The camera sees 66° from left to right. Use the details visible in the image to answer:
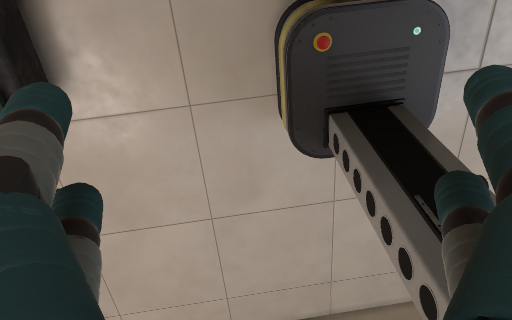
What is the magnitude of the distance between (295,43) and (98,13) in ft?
1.878

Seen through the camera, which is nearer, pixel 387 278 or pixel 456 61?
pixel 456 61

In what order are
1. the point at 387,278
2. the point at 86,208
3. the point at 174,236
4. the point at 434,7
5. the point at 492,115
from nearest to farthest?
1. the point at 492,115
2. the point at 86,208
3. the point at 434,7
4. the point at 174,236
5. the point at 387,278

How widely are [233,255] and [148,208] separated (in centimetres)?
43.3

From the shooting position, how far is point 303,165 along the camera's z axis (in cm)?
148.4

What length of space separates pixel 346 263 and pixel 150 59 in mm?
1243

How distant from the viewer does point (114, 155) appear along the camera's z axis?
1361mm

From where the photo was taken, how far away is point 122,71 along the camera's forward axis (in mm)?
1206

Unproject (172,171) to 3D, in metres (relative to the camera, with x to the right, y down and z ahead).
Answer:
(-0.303, 0.042, 1.426)

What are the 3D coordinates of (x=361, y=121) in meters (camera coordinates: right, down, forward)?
(0.276, -0.101, 1.027)

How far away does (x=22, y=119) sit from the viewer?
0.312 feet

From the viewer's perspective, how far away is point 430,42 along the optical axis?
1018 mm

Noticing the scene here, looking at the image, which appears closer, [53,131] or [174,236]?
[53,131]

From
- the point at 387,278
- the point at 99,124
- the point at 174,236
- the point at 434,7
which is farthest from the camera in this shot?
the point at 387,278

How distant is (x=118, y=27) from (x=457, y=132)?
1245 millimetres

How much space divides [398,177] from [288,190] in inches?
29.43

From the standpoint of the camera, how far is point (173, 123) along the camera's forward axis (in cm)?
132.3

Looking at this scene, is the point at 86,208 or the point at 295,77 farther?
the point at 295,77

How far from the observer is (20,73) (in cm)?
102.2

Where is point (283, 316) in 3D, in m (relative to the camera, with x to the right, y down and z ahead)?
(0.138, 0.787, 1.974)

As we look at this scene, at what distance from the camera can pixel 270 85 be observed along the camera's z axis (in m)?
1.292

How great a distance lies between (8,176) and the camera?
0.238 ft

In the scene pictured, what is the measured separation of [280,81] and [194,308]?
123.8 centimetres
